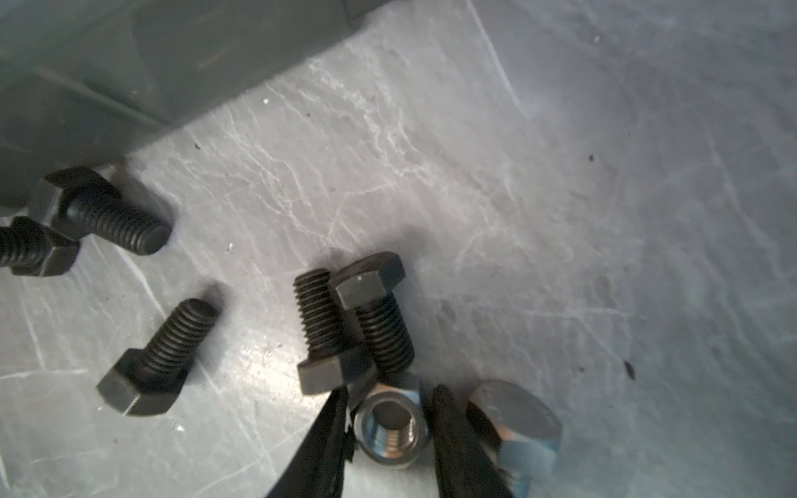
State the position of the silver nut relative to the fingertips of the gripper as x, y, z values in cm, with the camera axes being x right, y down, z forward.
0.1, 0.8, -0.3
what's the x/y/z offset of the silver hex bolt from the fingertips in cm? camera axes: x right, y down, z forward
3.5, -0.4, -2.1
